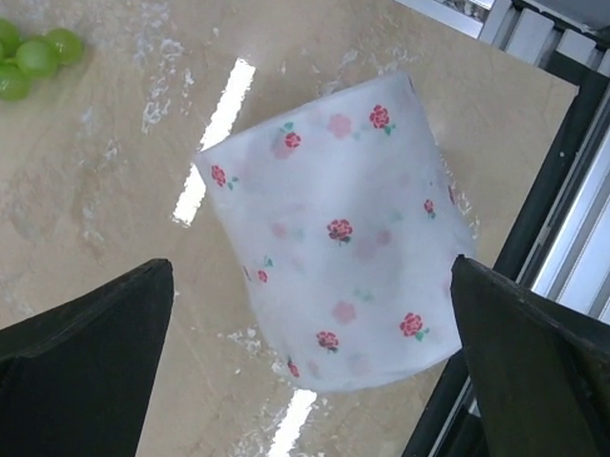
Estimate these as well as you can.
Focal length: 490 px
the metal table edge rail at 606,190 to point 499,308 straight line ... 23.2 cm.
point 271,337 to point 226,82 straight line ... 14.7 cm.
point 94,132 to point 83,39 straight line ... 5.2 cm.
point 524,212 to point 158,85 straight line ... 23.1 cm.
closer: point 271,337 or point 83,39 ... Point 271,337.
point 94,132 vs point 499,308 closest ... Point 499,308.
